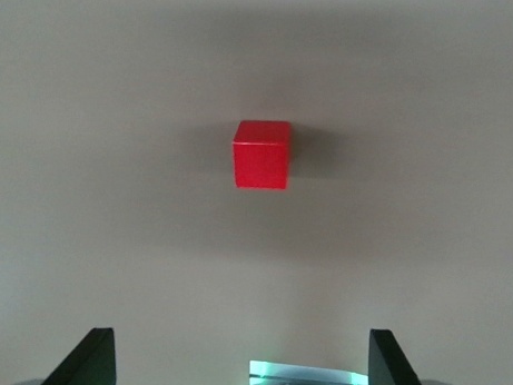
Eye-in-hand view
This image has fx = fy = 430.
For the fingers to point straight at the red block, how much horizontal and vertical travel is needed?
A: 1 millimetre to the right; 72 millimetres down B: 1 millimetre to the right; 72 millimetres up
Answer:
B
